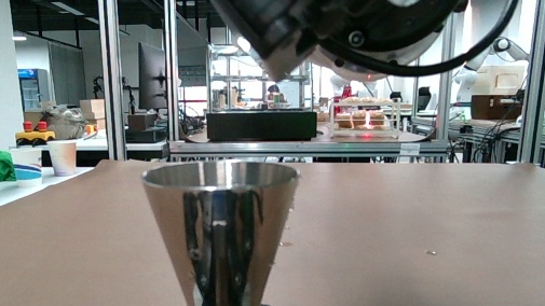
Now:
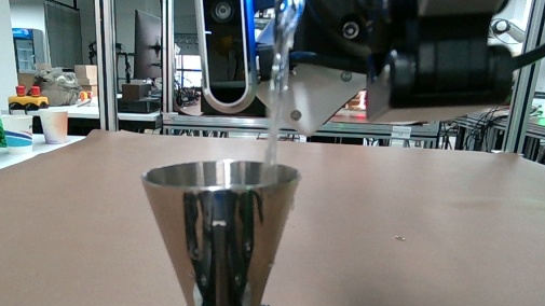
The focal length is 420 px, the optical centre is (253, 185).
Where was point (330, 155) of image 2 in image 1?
[340, 174]
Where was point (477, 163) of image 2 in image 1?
[494, 174]
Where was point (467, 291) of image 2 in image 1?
[511, 303]
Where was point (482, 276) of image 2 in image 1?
[523, 287]
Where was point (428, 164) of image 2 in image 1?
[444, 177]
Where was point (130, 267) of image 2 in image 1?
[149, 294]
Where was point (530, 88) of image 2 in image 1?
[539, 97]
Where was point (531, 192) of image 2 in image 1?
out of view
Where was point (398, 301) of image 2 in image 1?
out of view
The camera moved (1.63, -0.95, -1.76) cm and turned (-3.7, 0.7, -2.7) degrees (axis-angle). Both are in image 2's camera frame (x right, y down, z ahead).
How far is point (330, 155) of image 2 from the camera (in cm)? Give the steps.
Match in image 1: (340, 174)
Lens distortion: small
Without the rotation = (340, 174) rotated by (3.7, -0.7, 2.7) degrees = (336, 151)
Parallax in x = 336 - 330 = 6 px, too small to triangulate
Depth ≈ 102.6 cm
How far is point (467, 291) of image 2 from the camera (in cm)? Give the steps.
Match in image 1: (511, 303)
Lens distortion: small
Without the rotation = (511, 303) rotated by (3.7, -0.7, 2.7) degrees = (495, 285)
Parallax in x = 495 - 467 = 28 px
Pixels from centre = 495 - 253 = 242 px
Depth = (focal length * move right - pixels from centre * move ahead) / parallax = (420 * 1.63 - 242 * (-1.76)) / 28 = (684.6 - (-425.92)) / 28 = 1110.52 / 28 = 39.7 cm
